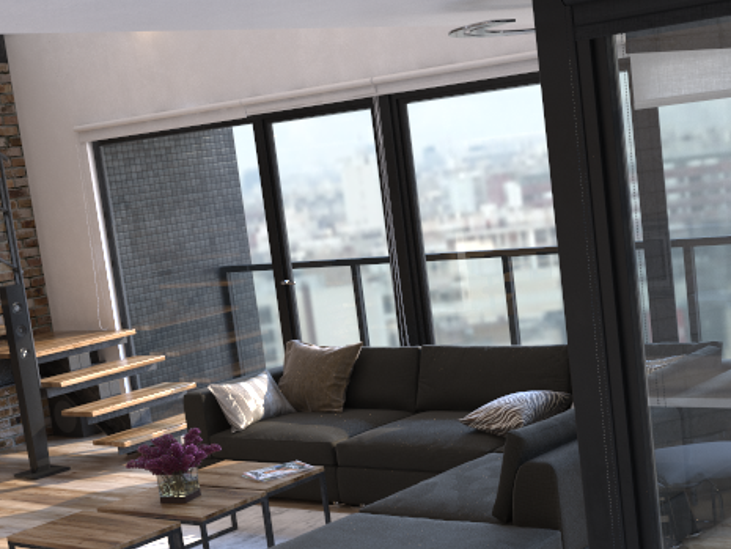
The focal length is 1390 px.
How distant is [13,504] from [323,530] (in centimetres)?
343

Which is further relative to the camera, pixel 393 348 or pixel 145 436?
pixel 145 436

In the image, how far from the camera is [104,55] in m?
9.43

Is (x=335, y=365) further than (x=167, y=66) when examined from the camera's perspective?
No

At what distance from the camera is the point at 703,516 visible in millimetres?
3053

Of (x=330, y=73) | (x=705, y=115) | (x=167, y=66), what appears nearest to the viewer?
(x=705, y=115)

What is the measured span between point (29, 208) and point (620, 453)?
7.67 meters

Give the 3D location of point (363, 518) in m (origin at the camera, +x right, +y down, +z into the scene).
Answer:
(-0.01, 0.94, 5.35)

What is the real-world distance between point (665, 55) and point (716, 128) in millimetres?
190

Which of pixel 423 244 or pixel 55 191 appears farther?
pixel 55 191

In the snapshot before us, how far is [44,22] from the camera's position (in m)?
2.56

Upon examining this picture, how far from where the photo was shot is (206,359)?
9.35m

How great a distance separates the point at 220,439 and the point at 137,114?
9.05 feet

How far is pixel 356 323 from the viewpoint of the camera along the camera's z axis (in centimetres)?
847

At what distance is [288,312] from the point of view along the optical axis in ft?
28.8

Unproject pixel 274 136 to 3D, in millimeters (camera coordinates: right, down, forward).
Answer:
(-556, -841, 8676)

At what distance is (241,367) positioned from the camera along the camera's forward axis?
915cm

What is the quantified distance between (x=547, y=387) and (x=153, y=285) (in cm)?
359

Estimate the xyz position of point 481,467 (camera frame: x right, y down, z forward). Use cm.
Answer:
(49, 82, 584)

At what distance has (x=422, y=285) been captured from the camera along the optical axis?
318 inches

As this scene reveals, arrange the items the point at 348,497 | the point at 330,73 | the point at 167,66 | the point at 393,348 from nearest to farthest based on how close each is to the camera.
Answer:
1. the point at 348,497
2. the point at 393,348
3. the point at 330,73
4. the point at 167,66

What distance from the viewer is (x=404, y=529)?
5088 millimetres

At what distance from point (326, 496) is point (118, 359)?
380 centimetres
